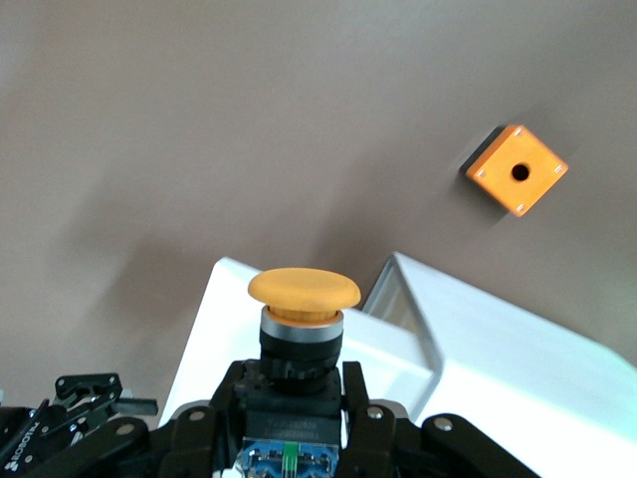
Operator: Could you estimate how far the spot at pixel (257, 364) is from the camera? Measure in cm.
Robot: 15.0cm
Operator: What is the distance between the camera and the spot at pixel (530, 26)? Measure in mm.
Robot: 446mm
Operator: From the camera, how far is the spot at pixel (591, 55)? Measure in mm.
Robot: 451mm
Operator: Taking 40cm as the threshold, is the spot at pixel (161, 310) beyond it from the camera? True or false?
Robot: True
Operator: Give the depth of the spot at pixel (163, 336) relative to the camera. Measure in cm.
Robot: 60.8cm
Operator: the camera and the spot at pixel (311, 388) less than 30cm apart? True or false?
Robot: True
